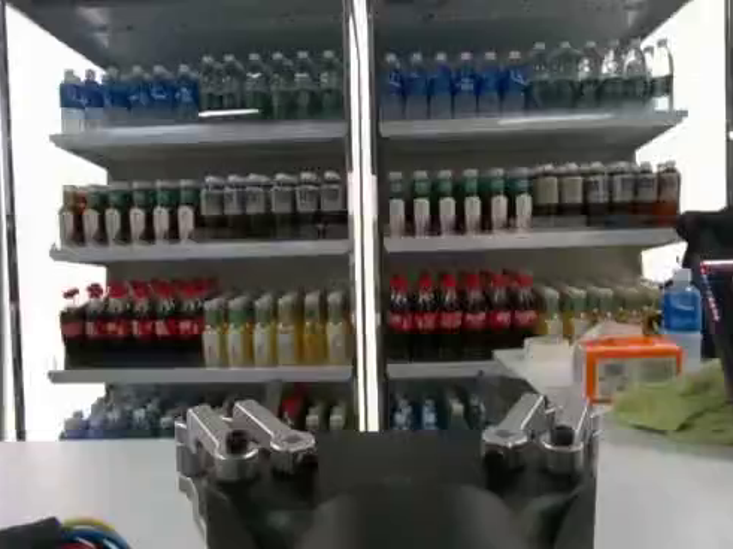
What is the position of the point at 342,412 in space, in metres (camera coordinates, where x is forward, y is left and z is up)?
(1.471, 0.071, -0.413)

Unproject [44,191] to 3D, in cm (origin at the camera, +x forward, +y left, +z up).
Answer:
(211.2, 137.6, 35.2)

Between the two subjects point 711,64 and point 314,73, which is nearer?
point 314,73

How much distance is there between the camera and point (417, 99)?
148.5 centimetres

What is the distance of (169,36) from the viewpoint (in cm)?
165.8

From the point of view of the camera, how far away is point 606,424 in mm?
686

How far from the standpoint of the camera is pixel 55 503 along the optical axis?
49.8 centimetres

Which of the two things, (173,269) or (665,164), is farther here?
(173,269)

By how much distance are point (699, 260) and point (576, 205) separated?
0.824 m

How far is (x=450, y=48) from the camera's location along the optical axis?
1754mm

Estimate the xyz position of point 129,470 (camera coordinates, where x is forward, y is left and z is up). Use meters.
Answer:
(0.576, 0.279, -0.231)

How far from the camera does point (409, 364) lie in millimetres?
1371

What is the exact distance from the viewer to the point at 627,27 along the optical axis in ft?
5.452

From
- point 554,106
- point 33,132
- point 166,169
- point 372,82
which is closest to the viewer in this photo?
point 372,82

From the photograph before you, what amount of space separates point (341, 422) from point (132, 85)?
1181mm

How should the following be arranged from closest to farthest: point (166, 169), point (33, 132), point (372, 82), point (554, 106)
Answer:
point (372, 82)
point (554, 106)
point (166, 169)
point (33, 132)

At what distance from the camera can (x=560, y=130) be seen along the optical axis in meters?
1.440

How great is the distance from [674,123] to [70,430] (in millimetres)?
2000

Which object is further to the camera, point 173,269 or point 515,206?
point 173,269

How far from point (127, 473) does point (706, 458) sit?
673 millimetres

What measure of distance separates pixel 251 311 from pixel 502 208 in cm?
79.8

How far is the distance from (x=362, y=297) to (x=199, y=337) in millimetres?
530

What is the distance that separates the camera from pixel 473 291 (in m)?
1.423
